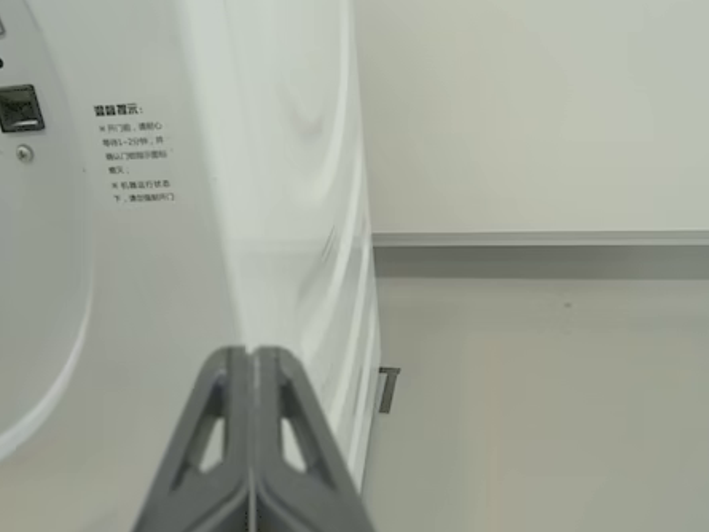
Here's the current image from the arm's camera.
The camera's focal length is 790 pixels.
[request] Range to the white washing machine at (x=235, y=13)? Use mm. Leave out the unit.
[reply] 346
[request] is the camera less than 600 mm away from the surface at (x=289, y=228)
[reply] yep
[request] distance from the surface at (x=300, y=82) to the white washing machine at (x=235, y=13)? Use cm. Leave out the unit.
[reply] 13
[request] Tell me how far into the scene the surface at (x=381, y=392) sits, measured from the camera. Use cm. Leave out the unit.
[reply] 88
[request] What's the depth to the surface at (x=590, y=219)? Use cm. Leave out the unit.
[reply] 99
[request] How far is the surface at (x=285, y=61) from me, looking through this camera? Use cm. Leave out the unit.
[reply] 44
